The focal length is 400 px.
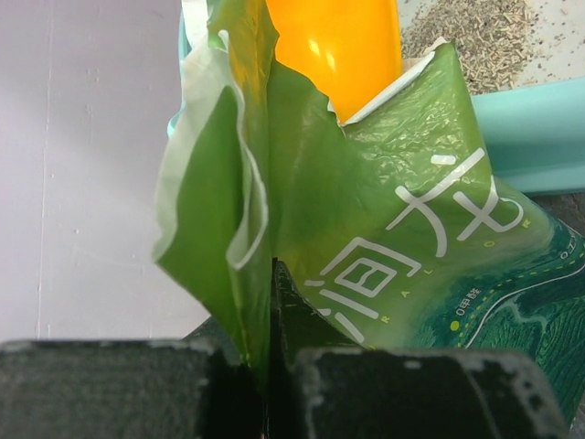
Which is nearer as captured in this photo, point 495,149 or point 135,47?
point 495,149

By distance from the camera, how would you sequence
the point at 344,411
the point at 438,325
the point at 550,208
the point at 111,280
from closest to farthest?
the point at 344,411, the point at 438,325, the point at 550,208, the point at 111,280

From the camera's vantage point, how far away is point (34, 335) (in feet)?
1.435

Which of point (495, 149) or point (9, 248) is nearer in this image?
point (495, 149)

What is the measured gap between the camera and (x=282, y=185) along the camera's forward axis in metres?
0.133

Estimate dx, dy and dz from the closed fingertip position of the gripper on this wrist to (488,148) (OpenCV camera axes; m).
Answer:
(0.103, -0.053, 0.044)

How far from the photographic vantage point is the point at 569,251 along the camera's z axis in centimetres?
15.9

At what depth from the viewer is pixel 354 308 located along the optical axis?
0.162 m

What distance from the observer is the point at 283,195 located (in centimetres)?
13.3

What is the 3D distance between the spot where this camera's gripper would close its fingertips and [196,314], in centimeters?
46.2

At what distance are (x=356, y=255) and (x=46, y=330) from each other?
1.468ft

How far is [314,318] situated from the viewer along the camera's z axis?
0.092 meters

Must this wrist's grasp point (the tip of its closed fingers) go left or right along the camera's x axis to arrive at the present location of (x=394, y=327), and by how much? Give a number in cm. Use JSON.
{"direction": "right", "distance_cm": 5.2}

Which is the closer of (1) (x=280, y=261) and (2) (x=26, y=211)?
(1) (x=280, y=261)

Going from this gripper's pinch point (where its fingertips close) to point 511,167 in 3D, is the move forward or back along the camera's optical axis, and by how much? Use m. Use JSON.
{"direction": "forward", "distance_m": 0.053}

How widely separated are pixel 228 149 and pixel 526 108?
15.0 cm

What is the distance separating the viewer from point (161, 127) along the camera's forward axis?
0.600m

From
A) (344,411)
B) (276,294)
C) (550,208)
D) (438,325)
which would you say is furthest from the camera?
(550,208)

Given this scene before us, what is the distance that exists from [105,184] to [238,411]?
53.9 cm

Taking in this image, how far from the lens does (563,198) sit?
27.4 cm

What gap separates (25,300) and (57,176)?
15.6 cm

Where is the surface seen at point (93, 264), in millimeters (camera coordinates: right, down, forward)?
(-257, 59, 496)

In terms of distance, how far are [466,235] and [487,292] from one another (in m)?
0.046

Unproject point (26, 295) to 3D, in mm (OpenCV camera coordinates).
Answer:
(-309, 89, 440)

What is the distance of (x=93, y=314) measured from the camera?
0.484 m

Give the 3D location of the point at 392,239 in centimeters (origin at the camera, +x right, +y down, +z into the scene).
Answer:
(3.6, 0.7, 14.4)

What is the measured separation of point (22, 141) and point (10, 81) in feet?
0.256
